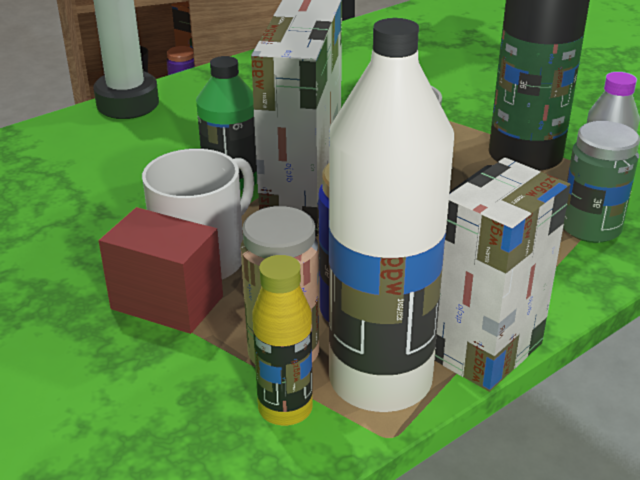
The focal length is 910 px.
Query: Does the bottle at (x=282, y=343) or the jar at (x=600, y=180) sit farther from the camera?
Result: It's the jar.
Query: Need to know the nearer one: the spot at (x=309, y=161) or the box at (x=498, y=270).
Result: The box at (x=498, y=270) is closer to the camera.
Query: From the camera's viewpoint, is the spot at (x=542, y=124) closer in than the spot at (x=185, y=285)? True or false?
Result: False
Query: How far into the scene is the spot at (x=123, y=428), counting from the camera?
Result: The depth is 28.7 in.
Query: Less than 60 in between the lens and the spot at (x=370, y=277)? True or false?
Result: True
